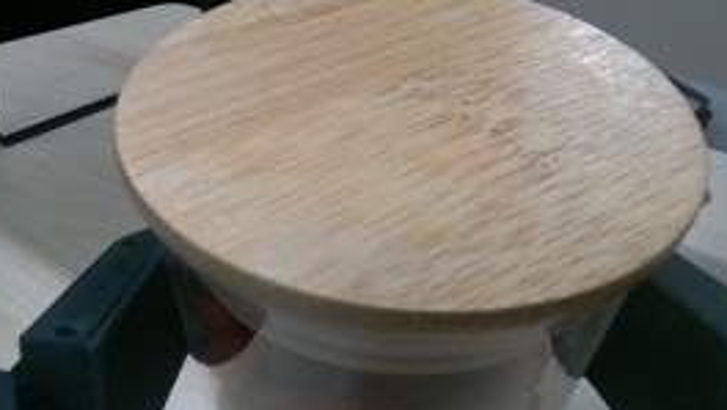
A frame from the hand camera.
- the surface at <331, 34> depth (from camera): 3.5 inches
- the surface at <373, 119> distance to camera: 2.9 inches
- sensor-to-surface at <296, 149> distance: 2.7 inches
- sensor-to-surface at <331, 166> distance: 2.6 inches
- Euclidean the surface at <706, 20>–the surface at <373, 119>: 62.9 inches
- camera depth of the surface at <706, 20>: 55.4 inches
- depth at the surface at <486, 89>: 3.1 inches
